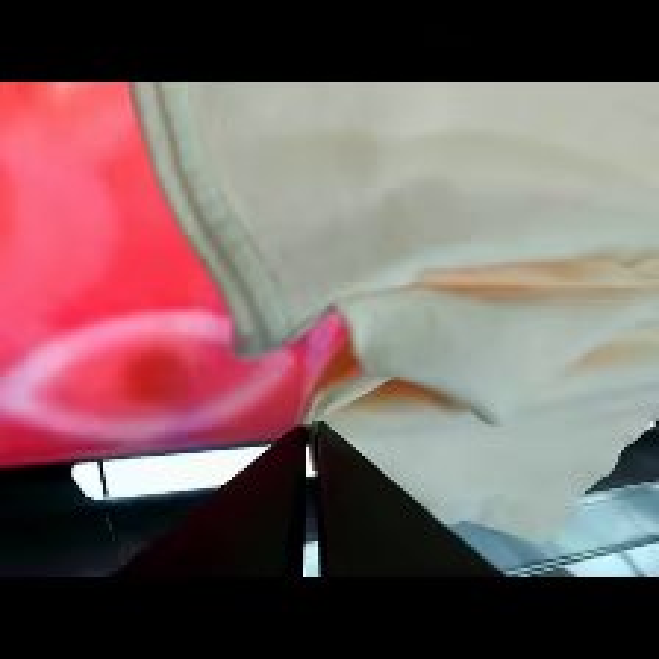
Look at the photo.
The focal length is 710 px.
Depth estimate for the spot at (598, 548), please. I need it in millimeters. 324 mm
